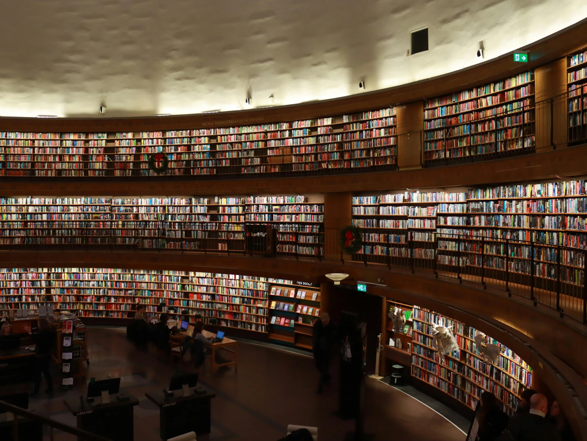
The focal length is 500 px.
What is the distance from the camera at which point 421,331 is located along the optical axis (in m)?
8.15

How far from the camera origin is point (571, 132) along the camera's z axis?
6498 millimetres

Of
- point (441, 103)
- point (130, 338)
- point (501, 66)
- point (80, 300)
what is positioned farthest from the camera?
point (80, 300)

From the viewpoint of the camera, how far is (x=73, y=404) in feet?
19.0

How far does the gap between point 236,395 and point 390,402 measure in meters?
2.38

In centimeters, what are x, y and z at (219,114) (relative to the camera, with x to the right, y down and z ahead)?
(-177, -252, 1186)

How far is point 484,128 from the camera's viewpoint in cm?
804

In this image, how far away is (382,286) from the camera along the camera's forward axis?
818 cm

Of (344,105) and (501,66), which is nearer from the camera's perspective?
(501,66)

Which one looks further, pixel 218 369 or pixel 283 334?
pixel 283 334

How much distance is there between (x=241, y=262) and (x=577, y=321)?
746cm

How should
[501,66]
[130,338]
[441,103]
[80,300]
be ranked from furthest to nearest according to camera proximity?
[80,300]
[130,338]
[441,103]
[501,66]

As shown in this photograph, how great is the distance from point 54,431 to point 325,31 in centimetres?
738

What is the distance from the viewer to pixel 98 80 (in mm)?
11146

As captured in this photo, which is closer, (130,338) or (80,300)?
(130,338)

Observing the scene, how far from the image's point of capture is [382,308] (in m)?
9.49

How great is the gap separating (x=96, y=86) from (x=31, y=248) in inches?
176

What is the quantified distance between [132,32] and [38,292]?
23.6 feet

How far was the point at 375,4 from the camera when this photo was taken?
7.83 m

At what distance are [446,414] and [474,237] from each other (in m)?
2.72

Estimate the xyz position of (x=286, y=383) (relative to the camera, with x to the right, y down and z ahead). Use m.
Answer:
(-0.11, 2.76, 8.44)

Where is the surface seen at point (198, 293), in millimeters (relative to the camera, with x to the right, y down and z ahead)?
(-2324, 1775, 12142)

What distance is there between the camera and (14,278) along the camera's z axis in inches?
490
